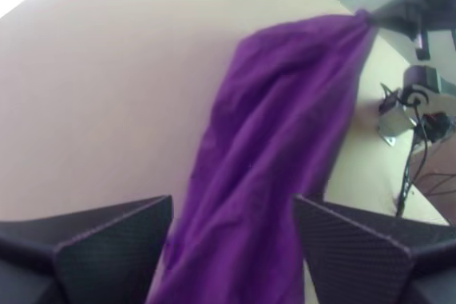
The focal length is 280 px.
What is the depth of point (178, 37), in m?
0.41
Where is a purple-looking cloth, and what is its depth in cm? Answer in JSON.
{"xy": [228, 298], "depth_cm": 24.9}
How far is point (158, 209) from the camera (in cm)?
9.1
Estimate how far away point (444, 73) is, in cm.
158.6
